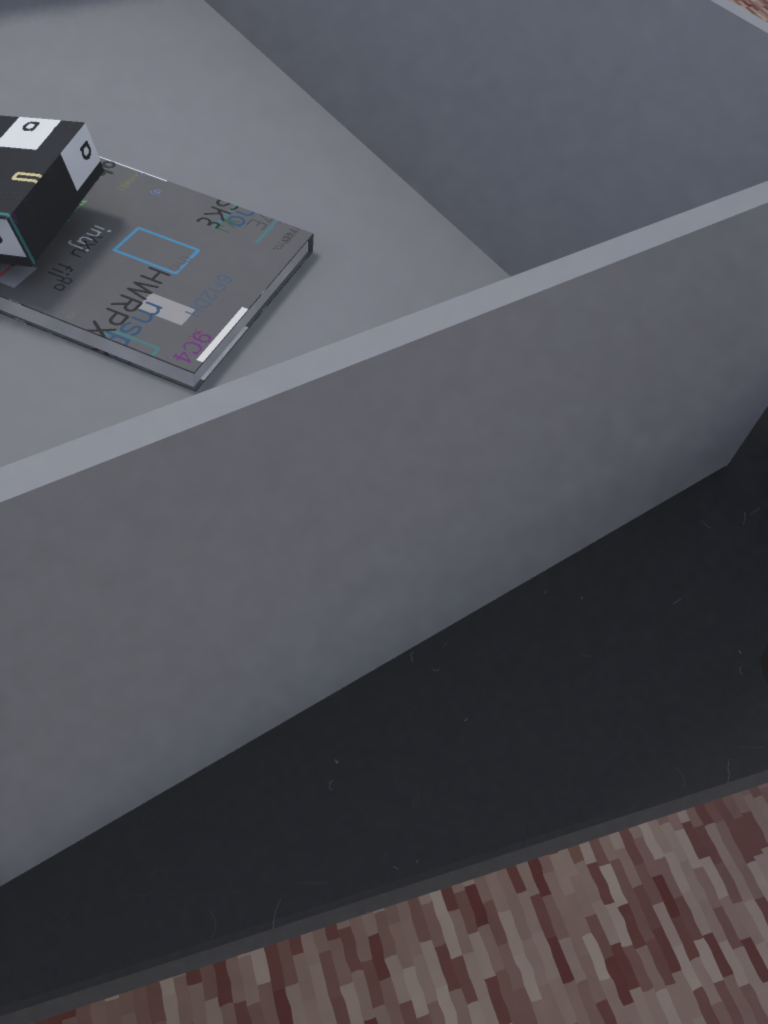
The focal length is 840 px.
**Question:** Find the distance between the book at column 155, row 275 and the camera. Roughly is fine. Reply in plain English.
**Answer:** About 42 centimeters from the camera.

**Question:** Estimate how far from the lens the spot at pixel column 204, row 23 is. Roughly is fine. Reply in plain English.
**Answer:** The depth is 62 centimeters.

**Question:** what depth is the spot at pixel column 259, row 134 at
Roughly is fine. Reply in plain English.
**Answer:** Roughly 53 centimeters.

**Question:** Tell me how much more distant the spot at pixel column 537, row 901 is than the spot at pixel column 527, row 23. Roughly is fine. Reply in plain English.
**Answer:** Just about 72 centimeters.

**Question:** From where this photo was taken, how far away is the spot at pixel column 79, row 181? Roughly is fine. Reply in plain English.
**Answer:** The spot at pixel column 79, row 181 sits about 41 centimeters away.

